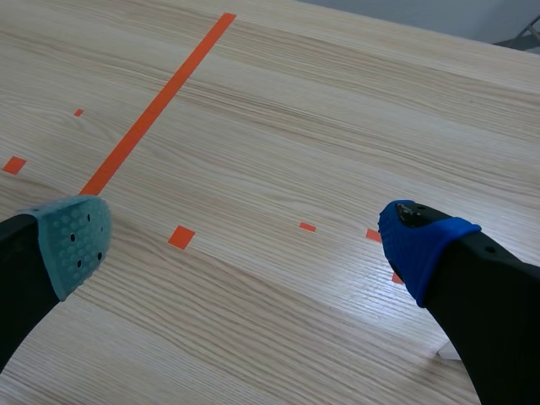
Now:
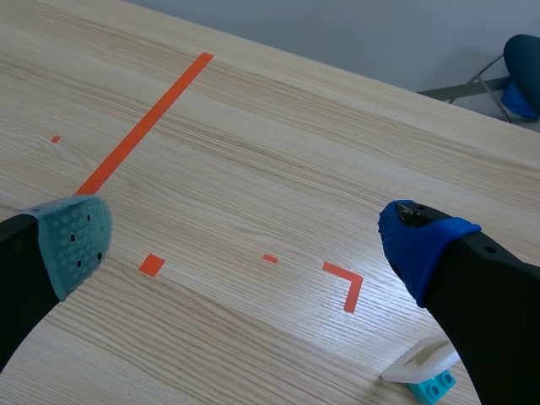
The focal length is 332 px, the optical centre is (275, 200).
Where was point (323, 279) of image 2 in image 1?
[367, 248]
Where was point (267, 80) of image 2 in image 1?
[294, 37]
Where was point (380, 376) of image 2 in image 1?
[438, 353]
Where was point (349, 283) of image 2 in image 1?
hidden
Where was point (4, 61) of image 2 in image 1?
[25, 38]
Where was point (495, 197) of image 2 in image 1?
out of view
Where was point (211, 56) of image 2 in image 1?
[233, 16]
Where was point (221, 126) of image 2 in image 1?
[248, 88]
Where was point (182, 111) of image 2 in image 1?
[206, 76]
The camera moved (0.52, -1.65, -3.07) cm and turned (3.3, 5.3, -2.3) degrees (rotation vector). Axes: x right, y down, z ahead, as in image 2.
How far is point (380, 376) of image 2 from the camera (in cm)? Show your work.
In image 1: (438, 353)
Lens distortion: small
Without the rotation = (438, 353) rotated by (-3.3, -5.3, 2.3) degrees = (399, 376)
Parallax in x = 399 - 380 = 19 px
Pixels from centre = 399 - 275 = 124 px
Depth = (focal length * move right - pixels from centre * move ahead) / parallax = (332 * 0.52 - 124 * (-3.07)) / 19 = (172.64 - (-380.68)) / 19 = 553.32 / 19 = 29.1 cm
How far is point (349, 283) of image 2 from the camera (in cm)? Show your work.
In image 1: hidden, so can't triangulate
Depth ≈ 33.9 cm
